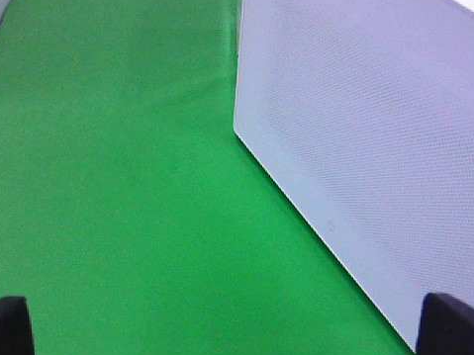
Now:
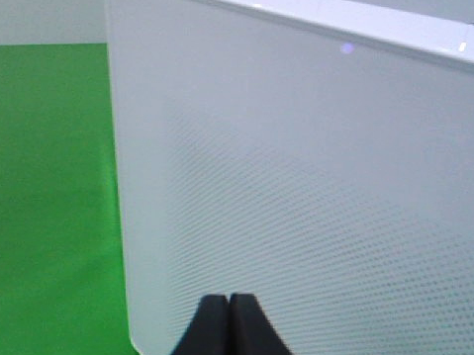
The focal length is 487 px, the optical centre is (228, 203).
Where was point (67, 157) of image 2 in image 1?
[195, 5]
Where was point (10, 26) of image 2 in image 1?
out of view
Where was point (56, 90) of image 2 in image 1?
out of view
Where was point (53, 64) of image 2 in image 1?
out of view
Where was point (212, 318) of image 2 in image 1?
on the gripper
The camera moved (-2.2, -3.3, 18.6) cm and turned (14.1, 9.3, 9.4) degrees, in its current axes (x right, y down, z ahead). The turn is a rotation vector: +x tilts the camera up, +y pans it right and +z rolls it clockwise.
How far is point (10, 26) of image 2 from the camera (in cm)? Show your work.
Match in image 1: out of view, so can't triangulate
Depth: about 69.9 cm
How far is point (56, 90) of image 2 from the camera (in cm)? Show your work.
Match in image 1: out of view, so can't triangulate
Depth: about 60.8 cm
